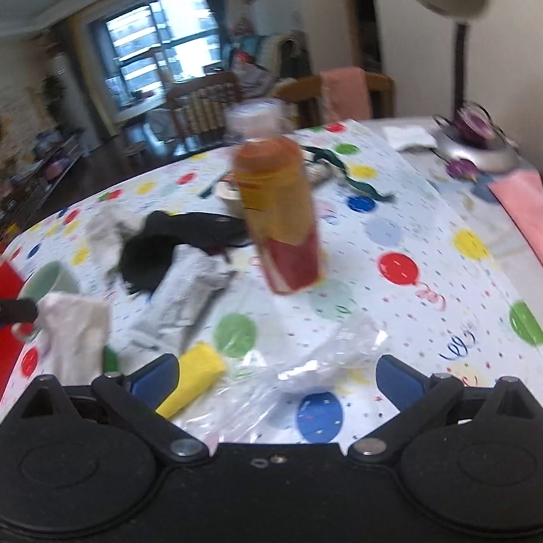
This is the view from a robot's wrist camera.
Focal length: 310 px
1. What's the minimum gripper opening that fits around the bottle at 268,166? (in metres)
0.058 metres
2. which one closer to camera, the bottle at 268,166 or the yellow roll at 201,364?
the bottle
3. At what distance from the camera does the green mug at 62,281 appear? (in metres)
0.315 metres
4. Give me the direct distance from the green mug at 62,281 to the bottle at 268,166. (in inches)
11.3 inches
